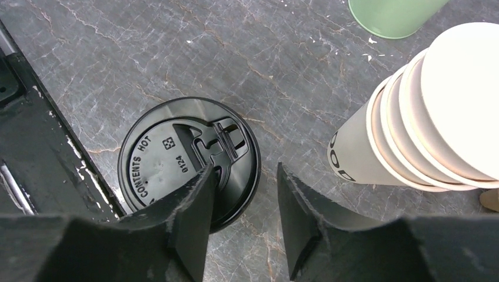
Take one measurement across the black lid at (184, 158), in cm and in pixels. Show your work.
Actual size ≈ 8.5 cm
Endpoints: (124, 142), (258, 178)
Apparent size = √((258 - 124)² + (178 - 142)²) = 139 px
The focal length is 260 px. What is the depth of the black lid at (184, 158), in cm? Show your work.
Distance from the camera = focal length × actual size / apparent size = 260 × 8.5 / 139 = 15.9 cm
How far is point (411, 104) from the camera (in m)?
0.136
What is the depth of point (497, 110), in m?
0.129
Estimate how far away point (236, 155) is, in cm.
15.3
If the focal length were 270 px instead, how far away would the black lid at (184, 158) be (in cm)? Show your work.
Distance from the camera = focal length × actual size / apparent size = 270 × 8.5 / 139 = 16.5 cm
